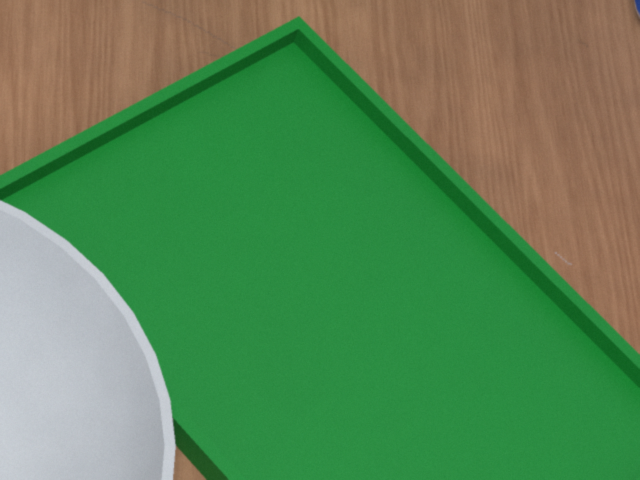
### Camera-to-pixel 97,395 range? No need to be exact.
24 inches.

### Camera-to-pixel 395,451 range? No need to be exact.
26 inches.

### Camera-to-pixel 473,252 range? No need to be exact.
28 inches.

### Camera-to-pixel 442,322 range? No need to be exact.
27 inches.

